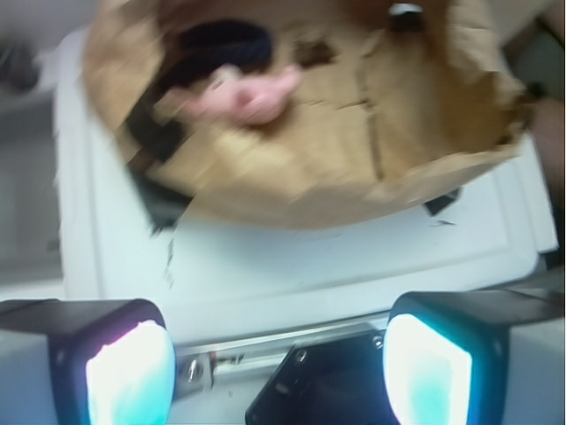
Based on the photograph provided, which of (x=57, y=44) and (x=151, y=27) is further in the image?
(x=57, y=44)

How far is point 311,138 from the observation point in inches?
10.24

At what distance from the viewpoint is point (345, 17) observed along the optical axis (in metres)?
0.27

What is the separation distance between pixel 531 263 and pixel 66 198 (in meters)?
0.43

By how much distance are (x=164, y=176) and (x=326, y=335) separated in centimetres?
17.6

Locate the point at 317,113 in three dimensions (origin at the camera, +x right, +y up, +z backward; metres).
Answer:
(0.044, 0.094, -0.264)

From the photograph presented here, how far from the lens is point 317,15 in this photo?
0.879ft

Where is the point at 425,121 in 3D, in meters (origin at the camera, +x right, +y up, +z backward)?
(0.147, 0.089, -0.266)

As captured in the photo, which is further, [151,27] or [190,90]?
[190,90]

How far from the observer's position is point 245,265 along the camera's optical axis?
0.24 m

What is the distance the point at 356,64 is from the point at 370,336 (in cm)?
24.3

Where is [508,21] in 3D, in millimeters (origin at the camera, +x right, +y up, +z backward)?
(224, 182, -238)

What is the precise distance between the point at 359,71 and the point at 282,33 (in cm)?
8.1

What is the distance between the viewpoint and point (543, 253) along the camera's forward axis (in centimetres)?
25.5

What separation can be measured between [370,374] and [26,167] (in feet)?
1.15

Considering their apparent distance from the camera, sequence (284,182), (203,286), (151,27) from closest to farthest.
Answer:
(284,182)
(151,27)
(203,286)

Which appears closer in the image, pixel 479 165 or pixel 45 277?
pixel 479 165

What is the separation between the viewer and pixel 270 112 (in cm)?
22.1

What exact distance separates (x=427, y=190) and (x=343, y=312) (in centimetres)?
14.4

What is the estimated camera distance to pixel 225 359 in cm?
23.0

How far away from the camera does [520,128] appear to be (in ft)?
0.43

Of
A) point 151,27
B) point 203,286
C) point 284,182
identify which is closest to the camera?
point 284,182

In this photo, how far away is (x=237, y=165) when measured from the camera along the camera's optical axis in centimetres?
12.3
